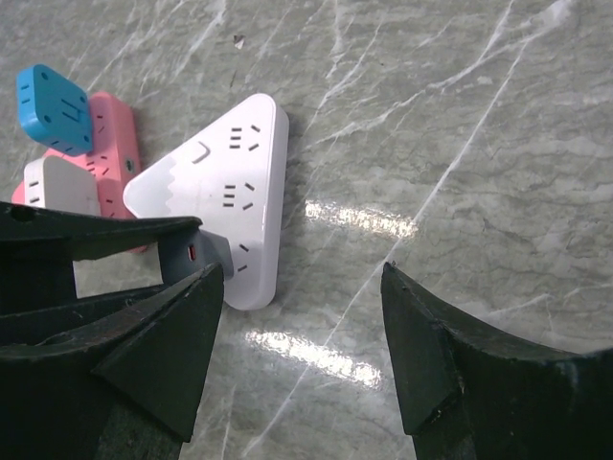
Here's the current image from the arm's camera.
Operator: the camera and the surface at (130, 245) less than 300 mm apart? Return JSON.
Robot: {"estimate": true}
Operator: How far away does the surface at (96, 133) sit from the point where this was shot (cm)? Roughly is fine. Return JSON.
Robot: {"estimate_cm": 33}
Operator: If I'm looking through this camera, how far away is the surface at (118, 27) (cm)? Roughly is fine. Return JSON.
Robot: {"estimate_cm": 40}
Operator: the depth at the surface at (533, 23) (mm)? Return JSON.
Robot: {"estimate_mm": 227}
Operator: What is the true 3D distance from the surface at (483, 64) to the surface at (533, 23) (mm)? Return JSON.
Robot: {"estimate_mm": 36}
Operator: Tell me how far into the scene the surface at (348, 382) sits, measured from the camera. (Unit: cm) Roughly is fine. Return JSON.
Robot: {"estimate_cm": 24}
